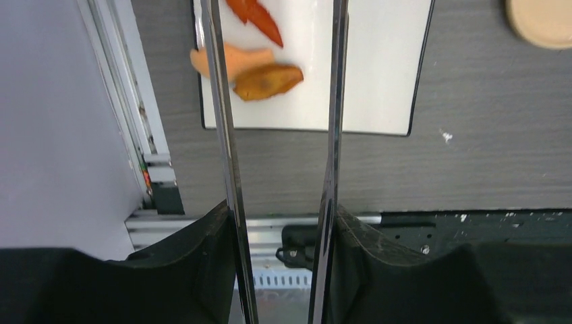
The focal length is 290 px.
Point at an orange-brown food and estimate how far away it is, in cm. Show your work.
Position in the image: (268, 80)
Opposite edges: (234, 91), (301, 70)
Size in pixels = sqrt((301 - 234)^2 + (91 - 70)^2) = 70 px
True size ≈ 6.8 cm
Distance from the camera = focal length * true size / size in pixels = 290 * 6.8 / 70 = 28.2 cm
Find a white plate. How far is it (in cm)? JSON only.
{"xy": [388, 21], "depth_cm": 26.3}
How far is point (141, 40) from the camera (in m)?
0.294
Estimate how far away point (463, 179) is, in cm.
34.6
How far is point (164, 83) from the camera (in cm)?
31.1
